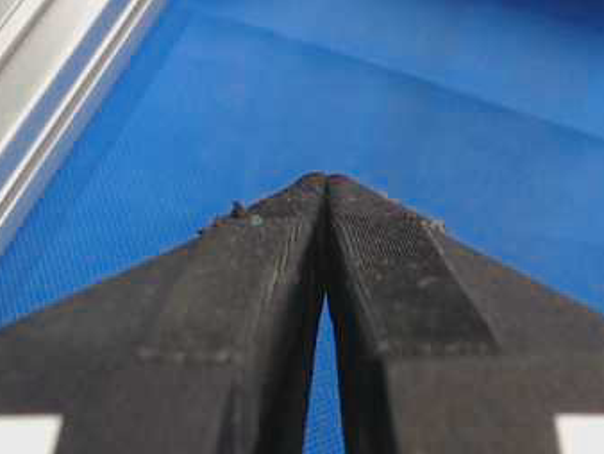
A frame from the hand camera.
Q1. Give an estimate of the distance between pixel (588,122) and pixel (588,197). Measure in cm.
A1. 2.3 cm

Q2. Give me the depth of pixel (417,201).
A: 55.9 cm
B: 26.7 cm
A2. B: 26.7 cm

Q3. Give me the direct distance from pixel (461,159) to pixel (172,437).
A: 76.0 cm
B: 21.2 cm
C: 40.1 cm
D: 144.0 cm
A3. B: 21.2 cm

